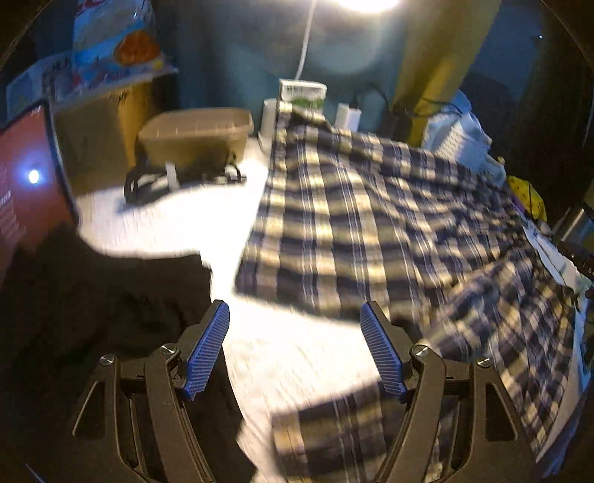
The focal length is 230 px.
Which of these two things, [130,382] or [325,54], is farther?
[325,54]

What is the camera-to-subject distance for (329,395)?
0.131 metres

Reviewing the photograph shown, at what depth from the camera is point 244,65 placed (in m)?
0.262

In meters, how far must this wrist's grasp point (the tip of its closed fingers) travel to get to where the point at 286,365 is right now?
0.052

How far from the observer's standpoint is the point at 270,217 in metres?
0.225

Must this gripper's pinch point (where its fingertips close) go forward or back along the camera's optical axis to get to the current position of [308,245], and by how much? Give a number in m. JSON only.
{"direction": "forward", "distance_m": 0.075}

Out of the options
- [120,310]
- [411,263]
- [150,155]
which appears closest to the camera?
[120,310]

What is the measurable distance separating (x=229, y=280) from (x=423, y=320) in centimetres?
16.4

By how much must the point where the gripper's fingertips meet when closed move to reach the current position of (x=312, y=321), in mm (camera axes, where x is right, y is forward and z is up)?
(14, 38, -24)

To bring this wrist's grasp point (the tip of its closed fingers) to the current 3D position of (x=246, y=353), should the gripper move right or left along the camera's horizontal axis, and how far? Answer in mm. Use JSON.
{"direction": "left", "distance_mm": 34}

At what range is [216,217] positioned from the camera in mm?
225

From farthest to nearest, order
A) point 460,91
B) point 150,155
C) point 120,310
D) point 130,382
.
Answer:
point 460,91, point 150,155, point 120,310, point 130,382

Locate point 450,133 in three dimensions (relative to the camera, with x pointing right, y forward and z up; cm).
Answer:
(26.9, 29.1, 19.4)

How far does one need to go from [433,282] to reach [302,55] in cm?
35.0

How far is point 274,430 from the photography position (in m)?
0.101

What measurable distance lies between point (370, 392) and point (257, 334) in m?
0.089

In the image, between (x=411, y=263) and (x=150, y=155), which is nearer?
(x=411, y=263)

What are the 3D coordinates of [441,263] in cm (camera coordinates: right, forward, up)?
(15.8, 20.8, -1.9)

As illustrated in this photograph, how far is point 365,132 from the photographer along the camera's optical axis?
0.362m

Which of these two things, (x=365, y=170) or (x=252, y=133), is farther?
(x=252, y=133)

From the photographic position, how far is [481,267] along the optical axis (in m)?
0.209

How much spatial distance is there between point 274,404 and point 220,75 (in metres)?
0.416

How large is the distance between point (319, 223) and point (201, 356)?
17.6cm

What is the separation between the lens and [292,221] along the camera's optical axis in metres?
0.223

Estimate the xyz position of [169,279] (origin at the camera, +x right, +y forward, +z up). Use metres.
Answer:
(-0.089, 0.143, -0.024)

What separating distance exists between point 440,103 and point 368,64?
16.8 centimetres

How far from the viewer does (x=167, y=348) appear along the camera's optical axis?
0.236 feet
